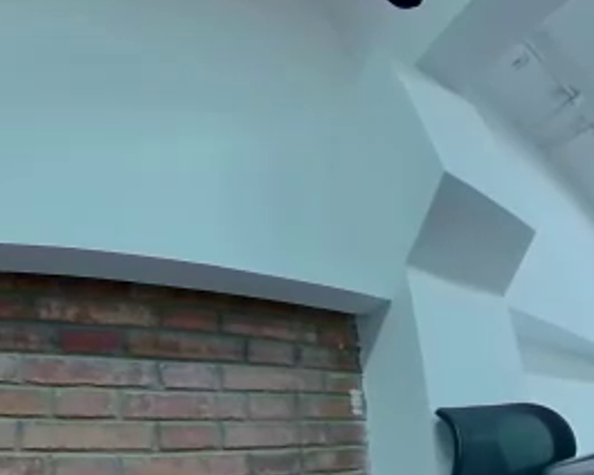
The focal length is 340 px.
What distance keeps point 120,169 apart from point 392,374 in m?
0.650

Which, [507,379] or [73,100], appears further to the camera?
[507,379]

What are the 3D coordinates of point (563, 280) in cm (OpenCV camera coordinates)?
(118.0, 9.7, 135.7)

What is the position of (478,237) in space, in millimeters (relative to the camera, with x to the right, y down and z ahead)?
(416, -20, 780)

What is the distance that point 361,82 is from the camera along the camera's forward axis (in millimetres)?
1020

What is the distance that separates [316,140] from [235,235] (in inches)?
15.27

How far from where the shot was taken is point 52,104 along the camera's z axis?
57.9 centimetres

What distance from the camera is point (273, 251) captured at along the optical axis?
0.627m

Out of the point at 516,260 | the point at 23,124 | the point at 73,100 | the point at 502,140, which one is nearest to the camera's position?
the point at 23,124

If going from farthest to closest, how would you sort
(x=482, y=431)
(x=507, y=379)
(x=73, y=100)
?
(x=507, y=379), (x=73, y=100), (x=482, y=431)

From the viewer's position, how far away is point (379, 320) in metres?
0.745

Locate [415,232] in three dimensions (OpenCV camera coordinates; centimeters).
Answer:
(24.2, -1.7, 71.9)

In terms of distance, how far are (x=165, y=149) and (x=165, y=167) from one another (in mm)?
46

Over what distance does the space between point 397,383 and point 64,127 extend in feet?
2.638

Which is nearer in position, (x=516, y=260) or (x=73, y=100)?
(x=73, y=100)

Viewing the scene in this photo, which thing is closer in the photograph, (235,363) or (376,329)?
(235,363)

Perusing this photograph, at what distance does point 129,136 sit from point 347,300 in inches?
20.96

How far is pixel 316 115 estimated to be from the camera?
938 millimetres

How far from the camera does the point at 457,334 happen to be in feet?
2.287

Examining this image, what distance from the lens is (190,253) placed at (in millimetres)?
542

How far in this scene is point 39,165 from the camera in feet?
1.635

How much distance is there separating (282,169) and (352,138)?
301mm

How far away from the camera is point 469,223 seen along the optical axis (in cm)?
75.6
